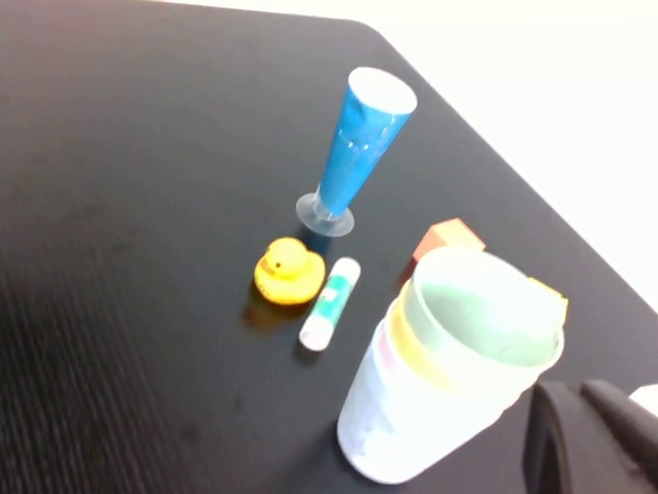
Camera distance of the point at <412, 227>? Use a full sentence.
The point at <412, 227> has a depth from the camera of 56.0 cm.
Looking at this photo, what's the depth of the point at <542, 77>? Use a full sentence.
The distance between the lens and the point at <542, 77> is 67.8 cm.
Any idea how far the point at <498, 49> is from the point at <542, 77>? Use a full sentence.
The point at <542, 77> lies at a distance from the point at <498, 49> of about 7.0 cm.
